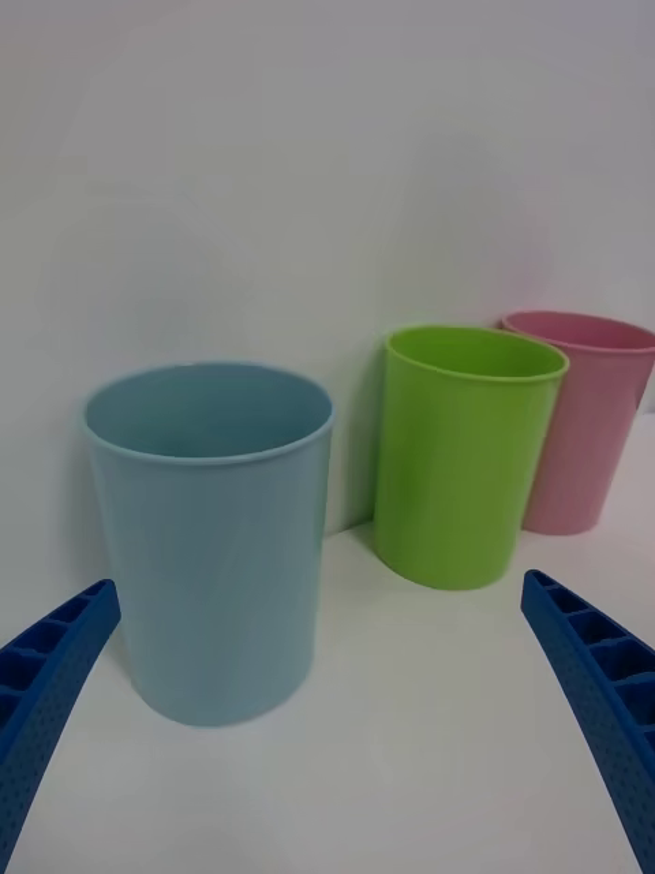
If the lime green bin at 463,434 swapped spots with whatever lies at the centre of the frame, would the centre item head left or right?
Right
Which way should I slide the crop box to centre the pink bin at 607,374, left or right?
Right
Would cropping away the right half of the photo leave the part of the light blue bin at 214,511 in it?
Yes
